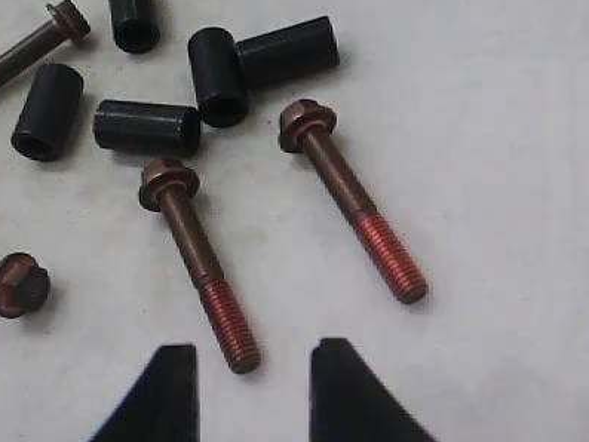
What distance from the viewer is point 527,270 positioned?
0.206 meters

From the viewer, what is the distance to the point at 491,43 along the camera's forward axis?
0.822 ft

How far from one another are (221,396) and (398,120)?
105 millimetres

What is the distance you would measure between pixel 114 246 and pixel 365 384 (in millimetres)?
144

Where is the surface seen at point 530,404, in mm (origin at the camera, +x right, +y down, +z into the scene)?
(58, 45, 187)

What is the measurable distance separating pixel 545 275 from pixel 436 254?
0.029 m

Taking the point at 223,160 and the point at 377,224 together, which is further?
the point at 223,160

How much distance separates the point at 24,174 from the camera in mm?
258

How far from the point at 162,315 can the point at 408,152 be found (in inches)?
3.64

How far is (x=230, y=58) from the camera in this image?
249 mm

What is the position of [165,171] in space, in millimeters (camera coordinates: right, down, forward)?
(-40, -16, 226)

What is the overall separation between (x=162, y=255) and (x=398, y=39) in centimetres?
11.3

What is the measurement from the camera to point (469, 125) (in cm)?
23.5

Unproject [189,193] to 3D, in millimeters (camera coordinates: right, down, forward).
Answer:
(-34, -9, 235)

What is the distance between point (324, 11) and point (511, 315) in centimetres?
13.6

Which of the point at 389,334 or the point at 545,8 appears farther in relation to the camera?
the point at 545,8

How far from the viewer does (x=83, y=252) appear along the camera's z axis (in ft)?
0.770

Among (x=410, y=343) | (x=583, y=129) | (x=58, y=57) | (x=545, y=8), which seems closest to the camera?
(x=410, y=343)

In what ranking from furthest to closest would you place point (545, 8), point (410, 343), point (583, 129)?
point (545, 8)
point (583, 129)
point (410, 343)

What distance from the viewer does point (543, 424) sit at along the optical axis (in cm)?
18.4

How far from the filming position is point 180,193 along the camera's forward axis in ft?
0.745

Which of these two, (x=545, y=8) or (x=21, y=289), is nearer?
(x=21, y=289)

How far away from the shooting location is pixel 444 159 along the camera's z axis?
23.0 cm
